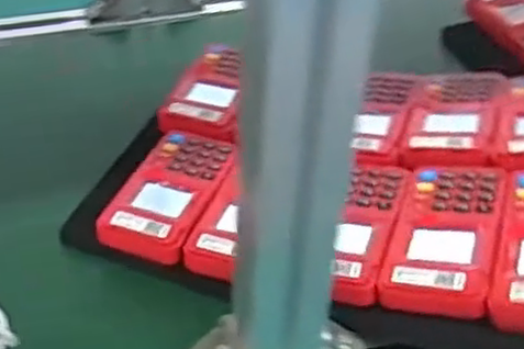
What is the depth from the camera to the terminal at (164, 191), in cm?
53.6
